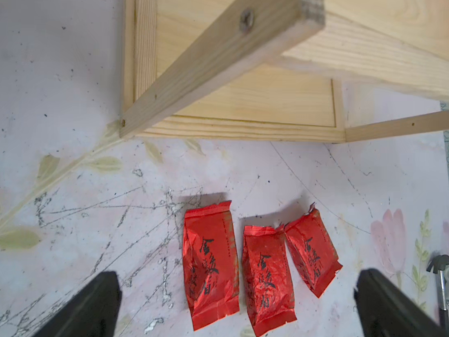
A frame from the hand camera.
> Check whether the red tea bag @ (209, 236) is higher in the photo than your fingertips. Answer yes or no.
yes
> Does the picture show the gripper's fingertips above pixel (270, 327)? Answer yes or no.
yes
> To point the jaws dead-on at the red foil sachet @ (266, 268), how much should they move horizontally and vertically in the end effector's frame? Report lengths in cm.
right: 3.0cm and down: 16.5cm
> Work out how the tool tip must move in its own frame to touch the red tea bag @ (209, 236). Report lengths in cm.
left: 2.8cm, down: 12.1cm and forward: 13.5cm
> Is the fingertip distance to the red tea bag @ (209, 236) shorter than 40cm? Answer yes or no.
yes
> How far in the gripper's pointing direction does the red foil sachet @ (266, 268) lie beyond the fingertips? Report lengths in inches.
5.3in
